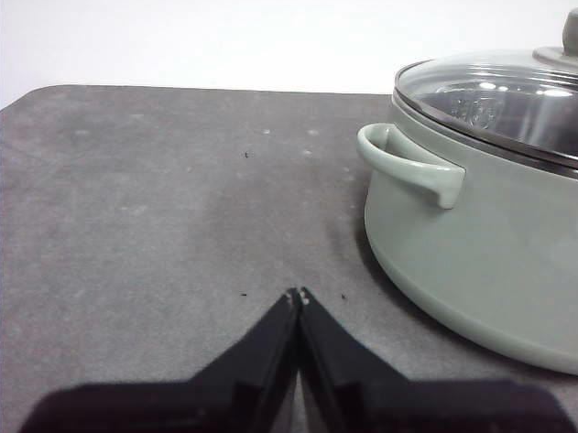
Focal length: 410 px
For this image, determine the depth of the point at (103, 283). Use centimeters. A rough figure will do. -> 31 centimeters.
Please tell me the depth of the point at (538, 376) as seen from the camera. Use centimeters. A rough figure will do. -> 25 centimeters.
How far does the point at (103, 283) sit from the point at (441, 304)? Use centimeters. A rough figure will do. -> 24 centimeters.
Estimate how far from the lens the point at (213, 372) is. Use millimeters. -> 82 millimeters.
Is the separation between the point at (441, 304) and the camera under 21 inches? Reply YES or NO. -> YES.
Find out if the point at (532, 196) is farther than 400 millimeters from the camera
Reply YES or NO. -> NO.
